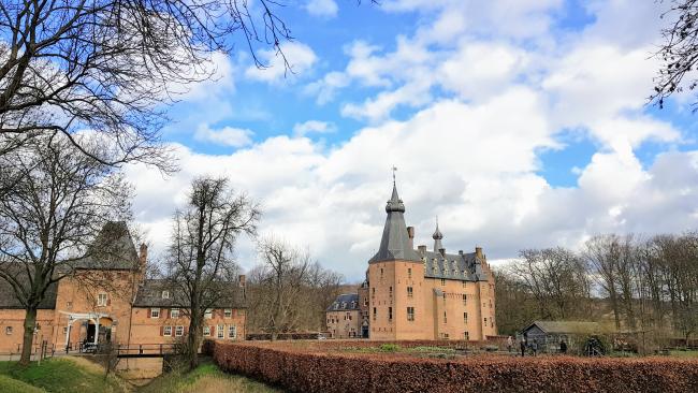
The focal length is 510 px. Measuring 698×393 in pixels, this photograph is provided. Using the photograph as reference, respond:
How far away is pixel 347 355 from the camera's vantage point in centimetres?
1680

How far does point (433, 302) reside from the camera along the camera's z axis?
210 ft

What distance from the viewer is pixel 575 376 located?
44.1 feet

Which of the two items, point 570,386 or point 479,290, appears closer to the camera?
point 570,386

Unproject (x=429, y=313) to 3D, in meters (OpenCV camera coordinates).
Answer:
(9.78, 14.24, 62.50)

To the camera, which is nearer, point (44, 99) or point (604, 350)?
point (44, 99)

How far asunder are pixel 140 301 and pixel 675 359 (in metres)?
43.5

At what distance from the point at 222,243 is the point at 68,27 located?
2726 centimetres

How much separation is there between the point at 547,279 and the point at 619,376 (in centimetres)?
5336

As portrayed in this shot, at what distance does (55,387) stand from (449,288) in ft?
163

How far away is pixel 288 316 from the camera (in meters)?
60.8

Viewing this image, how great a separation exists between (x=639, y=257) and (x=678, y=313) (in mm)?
7134

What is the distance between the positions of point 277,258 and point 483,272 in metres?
31.3

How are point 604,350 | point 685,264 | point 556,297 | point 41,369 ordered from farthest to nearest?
point 556,297 → point 685,264 → point 604,350 → point 41,369

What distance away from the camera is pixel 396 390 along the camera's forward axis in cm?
1446

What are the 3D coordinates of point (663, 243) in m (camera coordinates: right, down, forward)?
(33.06, 4.92, 53.84)

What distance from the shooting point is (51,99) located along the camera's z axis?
23.6 feet

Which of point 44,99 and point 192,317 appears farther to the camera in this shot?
point 192,317

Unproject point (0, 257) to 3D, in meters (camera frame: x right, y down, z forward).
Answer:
(-14.59, 2.54, 21.42)

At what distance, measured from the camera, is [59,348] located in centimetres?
4150

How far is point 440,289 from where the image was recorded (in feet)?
213

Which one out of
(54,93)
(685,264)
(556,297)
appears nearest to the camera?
(54,93)

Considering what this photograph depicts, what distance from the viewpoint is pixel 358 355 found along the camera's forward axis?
16484 millimetres
